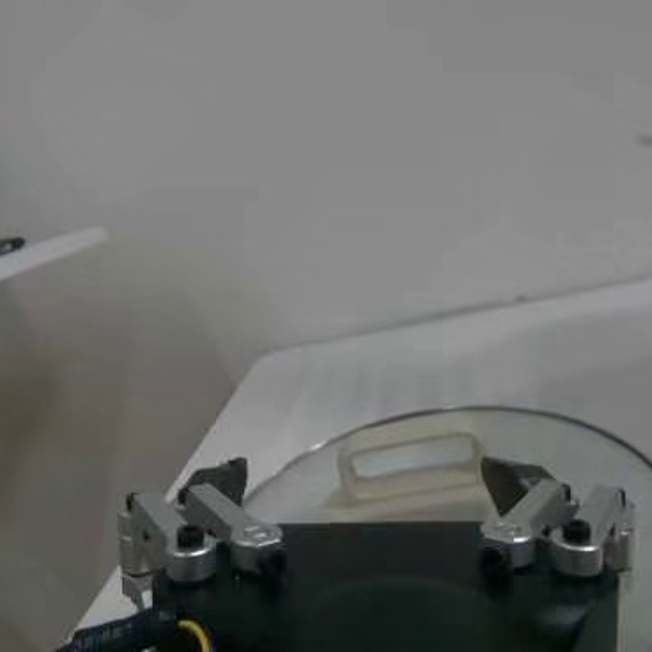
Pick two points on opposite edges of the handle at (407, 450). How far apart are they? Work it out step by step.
Actual size ~ 4.2 cm
Edge pixels: (403, 421), (415, 493)
Size in pixels = sqrt((415 - 403)**2 + (493 - 421)**2) = 73 px
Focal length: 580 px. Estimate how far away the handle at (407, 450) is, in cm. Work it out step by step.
Distance from the camera = focal length * actual size / size in pixels = 580 * 4.2 / 73 = 33.4 cm
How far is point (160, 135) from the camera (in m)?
0.686
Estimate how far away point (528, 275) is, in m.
0.688
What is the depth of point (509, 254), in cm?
68.3
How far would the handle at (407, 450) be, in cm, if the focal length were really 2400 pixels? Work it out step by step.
Distance from the camera = focal length * actual size / size in pixels = 2400 * 4.2 / 73 = 138.1 cm
